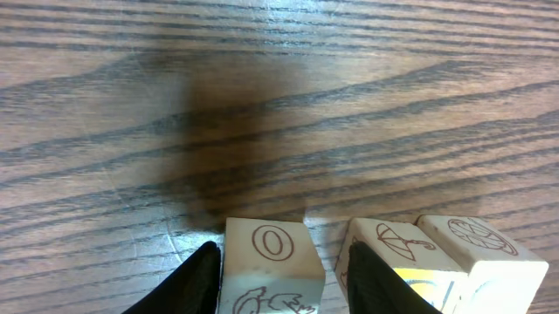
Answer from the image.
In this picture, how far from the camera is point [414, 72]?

9.8 cm

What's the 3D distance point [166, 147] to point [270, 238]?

4.6 cm

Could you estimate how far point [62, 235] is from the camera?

9.9 cm

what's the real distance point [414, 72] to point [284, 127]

4.9 cm

